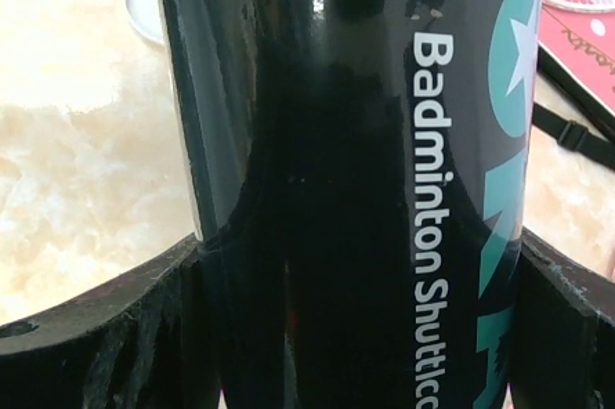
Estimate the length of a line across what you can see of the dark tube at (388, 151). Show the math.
Actual size ≈ 5.8 cm
Endpoints: (187, 151), (525, 151)
Size in the image = 525 − 187 = 338 px
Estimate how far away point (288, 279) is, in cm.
8.7
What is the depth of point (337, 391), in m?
0.094
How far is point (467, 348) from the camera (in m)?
0.099
